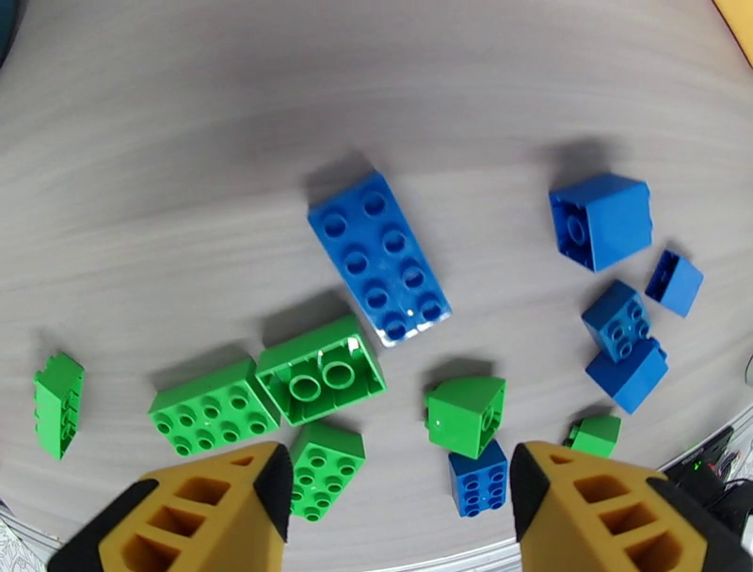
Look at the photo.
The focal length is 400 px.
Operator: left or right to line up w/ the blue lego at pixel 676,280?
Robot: It's right for the blue lego at pixel 676,280.
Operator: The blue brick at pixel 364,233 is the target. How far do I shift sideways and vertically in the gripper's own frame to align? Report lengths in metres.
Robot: Move the gripper 0.011 metres left and 0.032 metres up.
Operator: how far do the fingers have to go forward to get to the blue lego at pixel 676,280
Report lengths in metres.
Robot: About 0.106 metres.
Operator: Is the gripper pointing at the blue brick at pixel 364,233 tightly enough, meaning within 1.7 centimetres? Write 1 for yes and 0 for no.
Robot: 0
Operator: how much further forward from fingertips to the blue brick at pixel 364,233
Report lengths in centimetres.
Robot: Roughly 7.8 centimetres ahead of the tips.
